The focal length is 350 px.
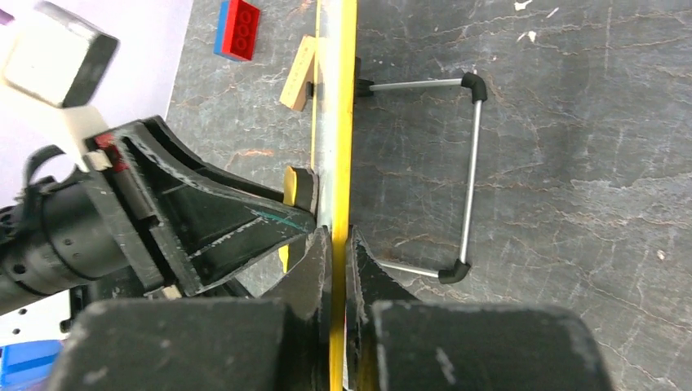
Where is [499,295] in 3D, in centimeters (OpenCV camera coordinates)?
(10.9, 7.0, 24.8)

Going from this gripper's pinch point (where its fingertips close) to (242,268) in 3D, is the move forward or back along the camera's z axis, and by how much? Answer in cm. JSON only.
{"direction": "forward", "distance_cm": 6.4}

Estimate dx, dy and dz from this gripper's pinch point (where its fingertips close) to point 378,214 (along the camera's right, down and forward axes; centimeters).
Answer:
(3.2, -0.1, 16.4)

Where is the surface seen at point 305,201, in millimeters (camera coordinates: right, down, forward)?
(-25, 3, 228)

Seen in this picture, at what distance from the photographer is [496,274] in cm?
24.9

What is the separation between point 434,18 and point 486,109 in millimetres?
93

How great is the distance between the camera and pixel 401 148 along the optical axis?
30.2 cm

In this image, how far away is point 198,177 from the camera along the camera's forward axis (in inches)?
7.72

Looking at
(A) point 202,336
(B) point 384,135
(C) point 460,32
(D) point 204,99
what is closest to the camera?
(A) point 202,336

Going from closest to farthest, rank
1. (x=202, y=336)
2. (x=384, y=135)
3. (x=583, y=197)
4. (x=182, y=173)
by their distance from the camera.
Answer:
(x=202, y=336) → (x=182, y=173) → (x=583, y=197) → (x=384, y=135)

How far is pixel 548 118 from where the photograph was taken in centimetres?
23.3

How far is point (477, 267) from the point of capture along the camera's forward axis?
0.257 m

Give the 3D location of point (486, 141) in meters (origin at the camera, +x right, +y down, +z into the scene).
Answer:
(0.104, -0.041, 0.258)

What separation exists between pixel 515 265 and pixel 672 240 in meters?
0.083

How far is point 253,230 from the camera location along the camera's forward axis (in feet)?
0.712

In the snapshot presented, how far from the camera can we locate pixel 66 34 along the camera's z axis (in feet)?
0.531

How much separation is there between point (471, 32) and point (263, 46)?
0.260 m

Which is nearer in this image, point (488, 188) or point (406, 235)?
point (488, 188)

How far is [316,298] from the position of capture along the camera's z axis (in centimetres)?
7.8

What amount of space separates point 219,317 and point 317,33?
14.91 inches

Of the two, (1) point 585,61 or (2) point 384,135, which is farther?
(2) point 384,135

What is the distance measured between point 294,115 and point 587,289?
30.6cm

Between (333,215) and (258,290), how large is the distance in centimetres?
31.4

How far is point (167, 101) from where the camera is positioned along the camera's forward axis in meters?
0.600

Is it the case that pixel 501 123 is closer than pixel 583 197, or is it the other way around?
pixel 583 197

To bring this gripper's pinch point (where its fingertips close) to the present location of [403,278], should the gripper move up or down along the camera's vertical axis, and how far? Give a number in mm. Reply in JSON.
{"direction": "down", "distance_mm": 51}

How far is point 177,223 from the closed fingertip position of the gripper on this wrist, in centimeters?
10.4
